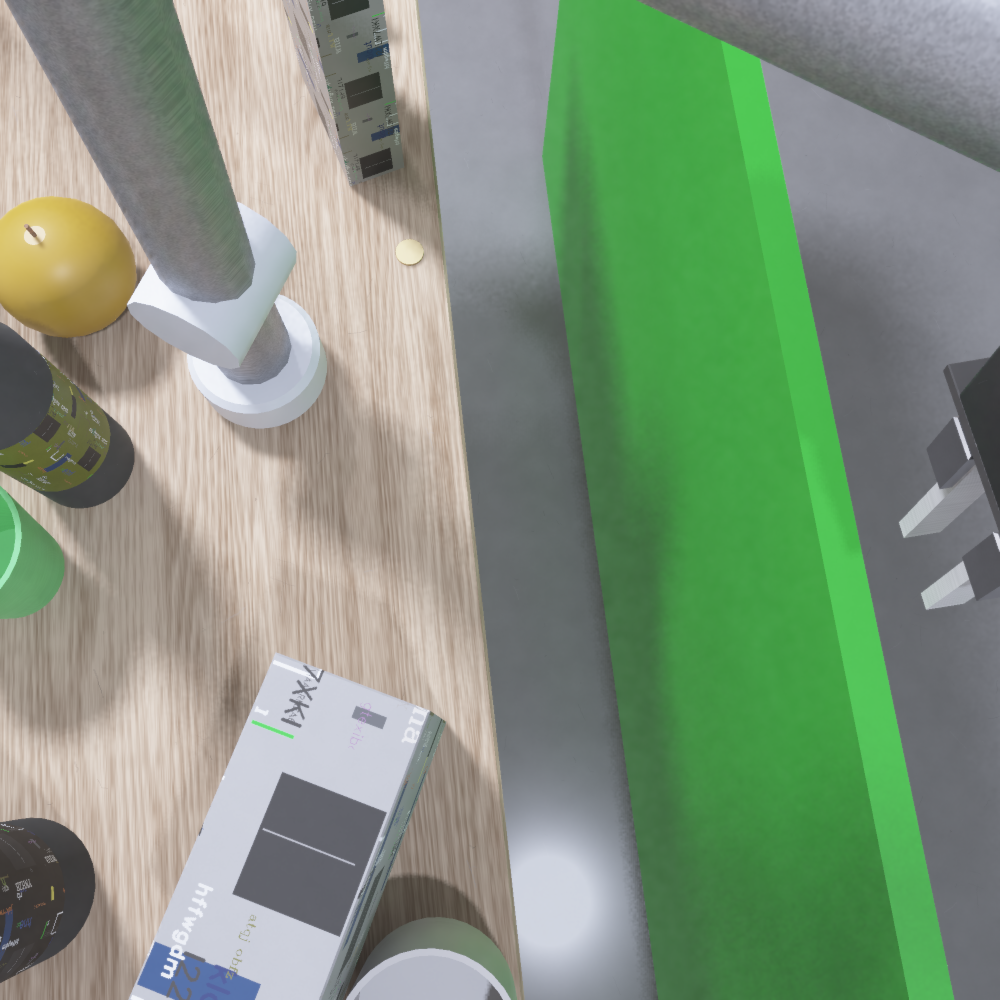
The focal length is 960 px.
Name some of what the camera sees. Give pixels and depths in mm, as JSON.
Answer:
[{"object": "coin", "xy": [409, 252], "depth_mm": 617}]

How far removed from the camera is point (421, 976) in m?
0.510

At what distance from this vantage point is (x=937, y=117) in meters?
0.181

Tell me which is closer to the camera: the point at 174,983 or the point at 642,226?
the point at 174,983

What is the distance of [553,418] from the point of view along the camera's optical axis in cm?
128.1

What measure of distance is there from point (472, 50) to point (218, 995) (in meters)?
1.375

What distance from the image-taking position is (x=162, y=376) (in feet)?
1.952

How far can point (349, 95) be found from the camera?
21.56 inches

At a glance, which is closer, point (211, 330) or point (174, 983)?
point (174, 983)

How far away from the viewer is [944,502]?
1.285 ft

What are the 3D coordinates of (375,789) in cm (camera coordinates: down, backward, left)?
(10.6, -35.0, 4.6)

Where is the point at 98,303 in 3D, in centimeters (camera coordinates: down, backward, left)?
(-11.4, -55.4, 23.3)

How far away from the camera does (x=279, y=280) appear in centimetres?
48.2

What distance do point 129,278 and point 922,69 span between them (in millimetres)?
498

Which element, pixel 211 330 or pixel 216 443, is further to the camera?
pixel 216 443

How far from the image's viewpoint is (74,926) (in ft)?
1.649

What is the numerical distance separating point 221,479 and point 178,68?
1.003 feet

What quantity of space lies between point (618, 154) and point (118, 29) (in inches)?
25.23
